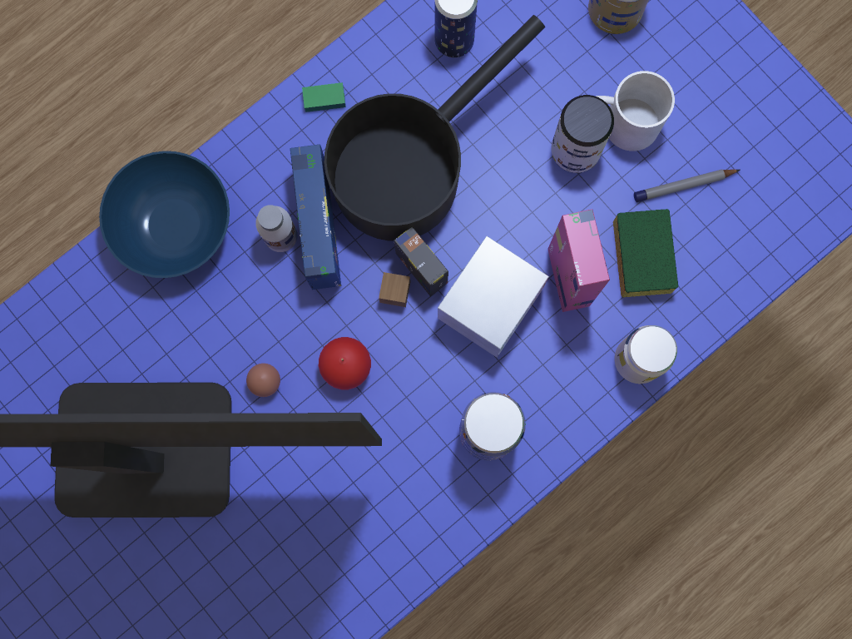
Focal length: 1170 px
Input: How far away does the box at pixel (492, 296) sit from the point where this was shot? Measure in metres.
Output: I'd say 1.43 m.
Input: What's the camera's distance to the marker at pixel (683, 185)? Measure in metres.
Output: It's about 1.52 m away.
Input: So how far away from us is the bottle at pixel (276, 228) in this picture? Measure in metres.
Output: Estimated at 1.44 m.
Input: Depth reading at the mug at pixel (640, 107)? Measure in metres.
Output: The depth is 1.55 m.
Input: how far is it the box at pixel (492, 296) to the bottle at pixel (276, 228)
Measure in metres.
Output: Straight line: 0.28 m.
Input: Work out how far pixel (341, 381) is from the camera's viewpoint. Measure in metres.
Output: I'd say 1.45 m.
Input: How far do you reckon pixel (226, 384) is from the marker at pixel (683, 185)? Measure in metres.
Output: About 0.65 m, straight-line.
